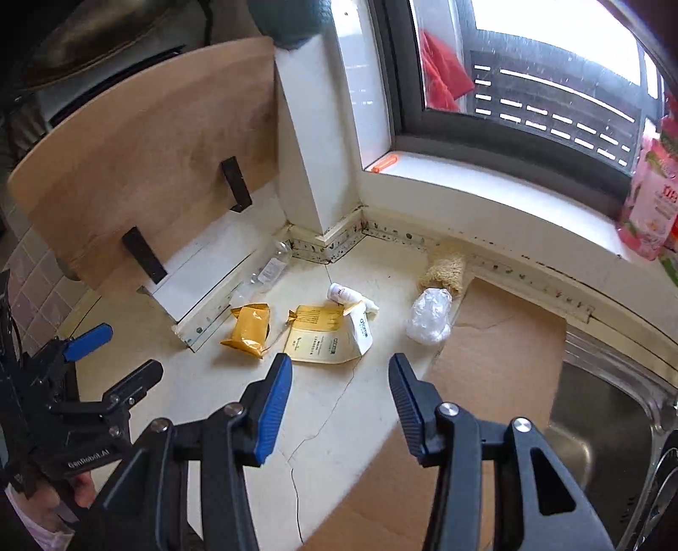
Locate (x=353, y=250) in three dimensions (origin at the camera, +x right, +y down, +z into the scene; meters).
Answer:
(0.022, -0.070, 0.442)

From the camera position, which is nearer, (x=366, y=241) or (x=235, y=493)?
(x=235, y=493)

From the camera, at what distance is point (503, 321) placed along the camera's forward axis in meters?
0.290

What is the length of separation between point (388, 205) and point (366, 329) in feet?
0.767

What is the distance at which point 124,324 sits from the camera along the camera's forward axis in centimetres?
43.2

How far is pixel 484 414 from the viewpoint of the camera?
8.82 inches

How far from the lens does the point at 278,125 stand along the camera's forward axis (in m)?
0.290

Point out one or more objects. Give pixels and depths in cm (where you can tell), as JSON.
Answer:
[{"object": "clear plastic bottle", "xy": [271, 266]}, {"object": "crumpled clear plastic bag", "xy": [430, 316]}, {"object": "orange snack wrapper", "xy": [250, 331], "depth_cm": 32.9}, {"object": "small white bottle", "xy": [345, 294], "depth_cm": 34.6}, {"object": "steel sink", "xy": [601, 432]}, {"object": "pale yellow pouch", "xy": [328, 336], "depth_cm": 33.3}]

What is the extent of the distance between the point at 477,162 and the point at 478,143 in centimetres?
4.6

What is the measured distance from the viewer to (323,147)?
33.6cm

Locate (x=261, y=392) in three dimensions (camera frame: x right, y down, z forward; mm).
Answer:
(-29, 37, 88)

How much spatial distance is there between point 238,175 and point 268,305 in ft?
0.654

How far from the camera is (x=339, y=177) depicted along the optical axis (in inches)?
15.34

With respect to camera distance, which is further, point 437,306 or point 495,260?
point 495,260

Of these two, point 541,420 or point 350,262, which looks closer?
point 541,420

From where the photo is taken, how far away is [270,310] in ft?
1.163

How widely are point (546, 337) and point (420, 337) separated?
0.181 meters

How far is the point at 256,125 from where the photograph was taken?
0.866 ft
